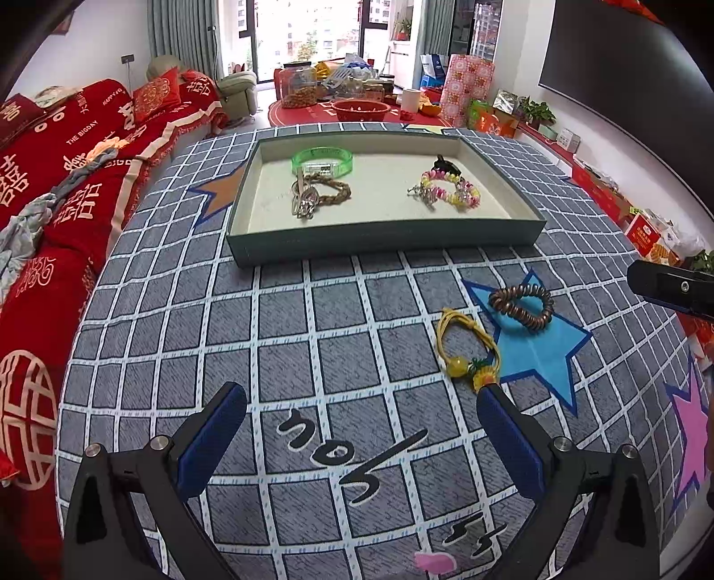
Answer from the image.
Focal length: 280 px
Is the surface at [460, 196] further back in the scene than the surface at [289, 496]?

Yes.

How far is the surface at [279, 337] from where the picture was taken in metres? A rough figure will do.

0.17

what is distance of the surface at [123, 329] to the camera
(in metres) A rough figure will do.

0.17

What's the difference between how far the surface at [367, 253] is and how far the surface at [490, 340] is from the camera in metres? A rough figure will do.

0.05

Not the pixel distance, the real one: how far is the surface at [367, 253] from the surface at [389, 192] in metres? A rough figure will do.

0.10

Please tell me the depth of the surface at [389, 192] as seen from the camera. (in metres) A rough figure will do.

0.28

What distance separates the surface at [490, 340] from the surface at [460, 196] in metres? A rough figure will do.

0.17

